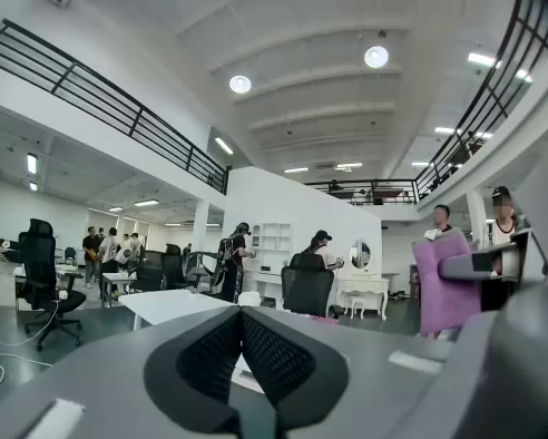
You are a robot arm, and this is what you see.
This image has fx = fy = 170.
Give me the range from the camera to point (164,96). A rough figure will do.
2.9m

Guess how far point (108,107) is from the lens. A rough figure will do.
1.7m

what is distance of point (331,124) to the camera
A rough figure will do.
6.2m

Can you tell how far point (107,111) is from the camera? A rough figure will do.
1.7m

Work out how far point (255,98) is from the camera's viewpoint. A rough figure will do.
5.4m

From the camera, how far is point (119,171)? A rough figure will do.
2.6m

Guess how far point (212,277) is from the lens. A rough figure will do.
2.8m

